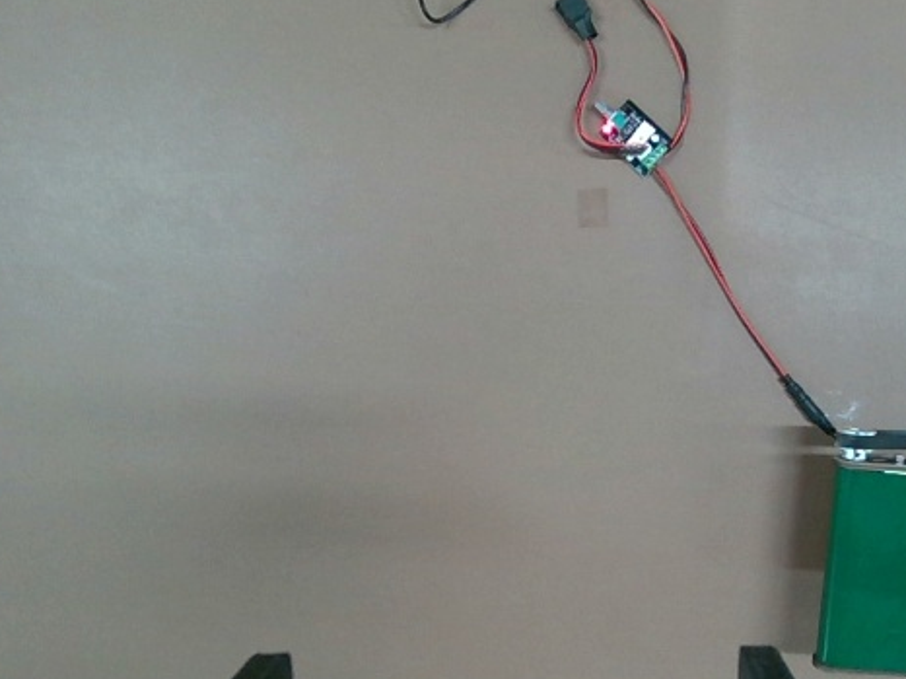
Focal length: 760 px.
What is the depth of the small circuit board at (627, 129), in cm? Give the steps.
Real size ≈ 6.0 cm
Endpoints: (603, 105), (658, 160)
Apparent size = √((658 - 603)² + (160 - 105)²) = 78 px
Depth = focal length · real size / apparent size = 760 · 6.0 / 78 = 58.5 cm
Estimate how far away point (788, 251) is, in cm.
58.7
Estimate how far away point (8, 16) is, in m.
0.573
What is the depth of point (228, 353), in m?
0.600
